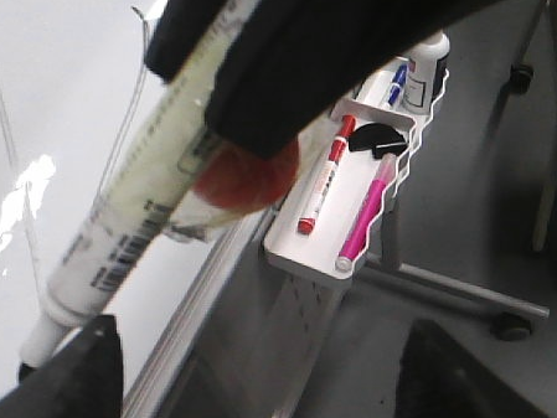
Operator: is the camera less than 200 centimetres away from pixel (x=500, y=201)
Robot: yes
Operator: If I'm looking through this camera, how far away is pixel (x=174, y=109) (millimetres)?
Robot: I'd say 124 millimetres.
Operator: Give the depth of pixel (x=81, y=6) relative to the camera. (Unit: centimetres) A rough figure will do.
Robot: About 34 centimetres.
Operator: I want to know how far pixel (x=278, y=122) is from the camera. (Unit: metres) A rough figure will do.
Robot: The camera is 0.12 metres from pixel (x=278, y=122).
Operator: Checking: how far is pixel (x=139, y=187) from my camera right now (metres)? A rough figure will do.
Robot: The camera is 0.12 metres from pixel (x=139, y=187).
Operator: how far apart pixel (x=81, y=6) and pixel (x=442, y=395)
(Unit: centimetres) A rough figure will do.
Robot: The distance is about 32 centimetres.
